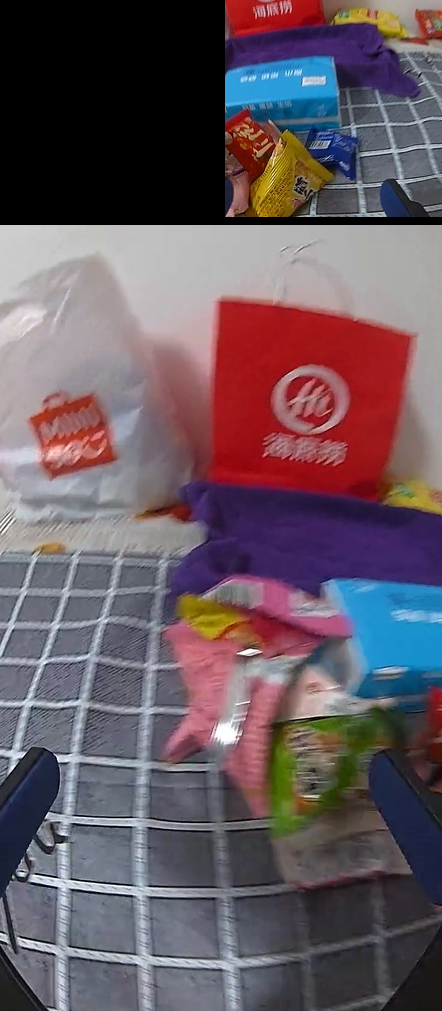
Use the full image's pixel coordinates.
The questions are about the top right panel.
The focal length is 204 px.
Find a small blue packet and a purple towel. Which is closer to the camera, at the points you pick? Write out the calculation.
Small blue packet: pixel (332, 148), depth ≈ 19.8 cm
Purple towel: pixel (319, 48), depth ≈ 39.9 cm
Compare the depths: 19.8 < 39.9
Closer to the camera: small blue packet
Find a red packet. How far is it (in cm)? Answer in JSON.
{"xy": [246, 144], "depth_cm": 18.4}
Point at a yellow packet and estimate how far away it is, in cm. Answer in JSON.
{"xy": [284, 183], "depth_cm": 15.3}
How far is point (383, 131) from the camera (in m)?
0.225
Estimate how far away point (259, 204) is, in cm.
15.1
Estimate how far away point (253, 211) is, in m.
0.158
